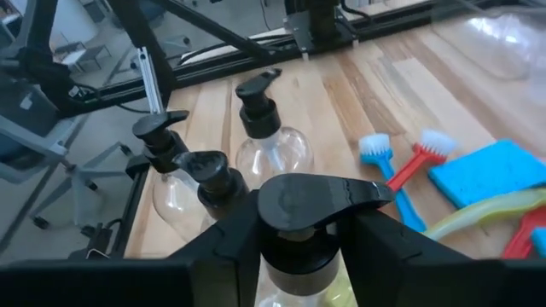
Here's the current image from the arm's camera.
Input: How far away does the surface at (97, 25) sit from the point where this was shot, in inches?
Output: 132 in
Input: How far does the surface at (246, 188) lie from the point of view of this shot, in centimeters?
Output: 17 cm
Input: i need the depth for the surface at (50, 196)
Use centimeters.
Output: 146 cm
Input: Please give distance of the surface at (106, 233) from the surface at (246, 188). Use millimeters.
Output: 260 mm
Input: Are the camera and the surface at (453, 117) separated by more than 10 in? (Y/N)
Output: Y
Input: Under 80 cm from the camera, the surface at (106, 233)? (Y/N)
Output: Y
